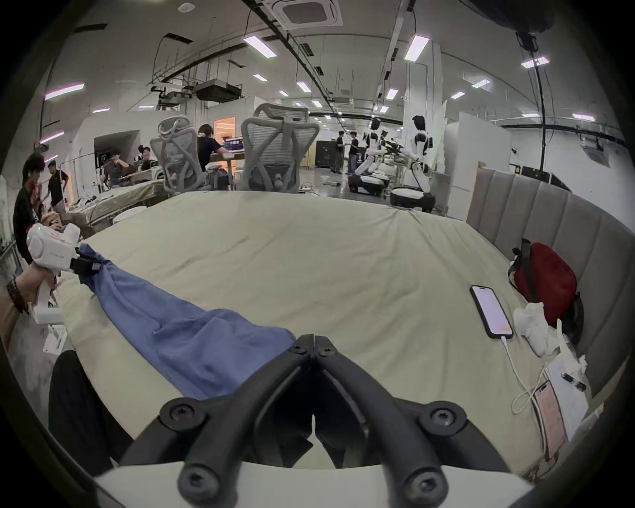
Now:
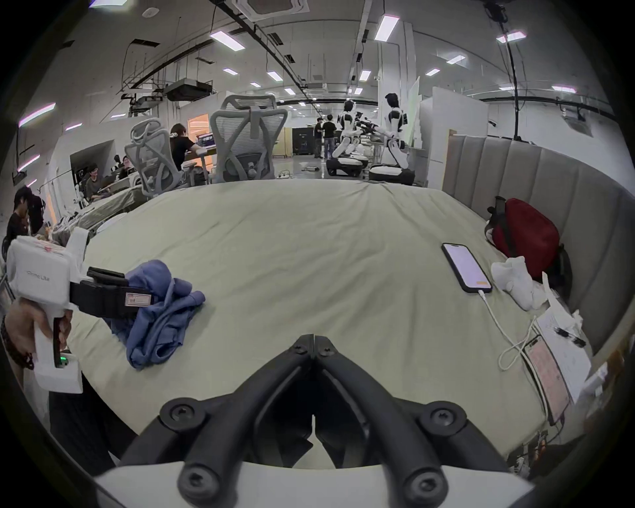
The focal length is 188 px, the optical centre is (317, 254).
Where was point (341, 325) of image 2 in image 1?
[380, 368]
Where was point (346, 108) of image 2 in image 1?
[373, 127]
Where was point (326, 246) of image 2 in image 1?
[362, 280]
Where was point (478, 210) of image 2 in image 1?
[502, 248]
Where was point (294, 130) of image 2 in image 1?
[318, 142]
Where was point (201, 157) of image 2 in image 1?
[228, 161]
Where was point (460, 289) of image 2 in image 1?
[485, 334]
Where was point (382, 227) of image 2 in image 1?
[414, 262]
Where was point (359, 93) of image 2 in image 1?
[384, 111]
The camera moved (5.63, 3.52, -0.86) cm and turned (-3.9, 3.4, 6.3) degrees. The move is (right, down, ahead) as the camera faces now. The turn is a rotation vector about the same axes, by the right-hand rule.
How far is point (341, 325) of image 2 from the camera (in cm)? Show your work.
In image 1: (380, 368)
Lens distortion: too large to triangulate
Depth by eye ≈ 23.9 cm
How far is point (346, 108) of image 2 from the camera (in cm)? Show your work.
In image 1: (373, 127)
Lens distortion: too large to triangulate
Depth by eye ≈ 284.2 cm
